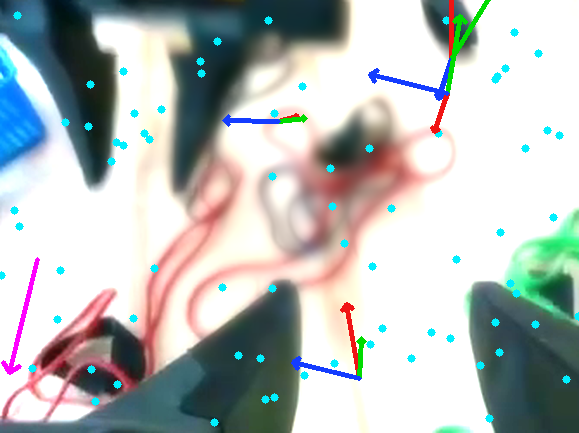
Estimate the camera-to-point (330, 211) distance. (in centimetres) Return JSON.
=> {"answer_cm": 31}
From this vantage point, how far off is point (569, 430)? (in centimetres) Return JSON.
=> {"answer_cm": 7}
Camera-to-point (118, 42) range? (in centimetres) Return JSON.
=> {"answer_cm": 46}
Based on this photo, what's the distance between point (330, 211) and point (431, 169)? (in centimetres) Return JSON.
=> {"answer_cm": 6}
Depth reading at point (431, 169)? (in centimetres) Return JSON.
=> {"answer_cm": 31}
